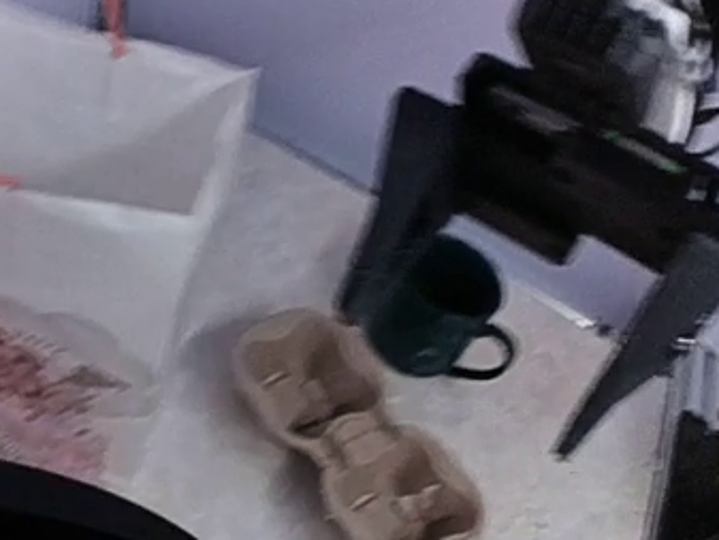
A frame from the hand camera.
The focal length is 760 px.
Input: Am I right that the spot at pixel (242, 489) is closer to the camera than the spot at pixel (190, 80), or not?
1: No
2: Yes
Output: 1
Input: How far off is the spot at pixel (638, 227) from the spot at pixel (427, 16)?
1: 51.4 centimeters
2: 75.1 centimeters
Output: 1
Input: nearer the camera? the spot at pixel (427, 16) or the spot at pixel (638, 227)
1: the spot at pixel (638, 227)
2: the spot at pixel (427, 16)
Output: 1
